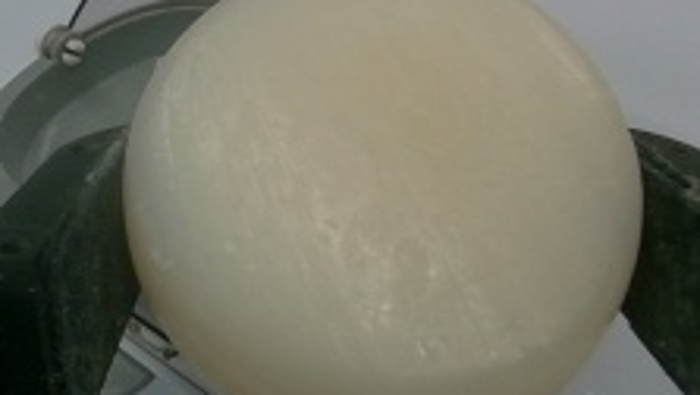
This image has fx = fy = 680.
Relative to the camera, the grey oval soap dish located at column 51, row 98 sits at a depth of 6.1in.
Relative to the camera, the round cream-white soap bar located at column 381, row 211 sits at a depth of 3.0in.
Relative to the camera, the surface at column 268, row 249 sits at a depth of 3.0in.
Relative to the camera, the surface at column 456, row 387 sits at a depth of 2.9in.
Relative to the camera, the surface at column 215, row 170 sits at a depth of 3.1in.
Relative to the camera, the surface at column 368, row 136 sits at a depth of 3.1in.
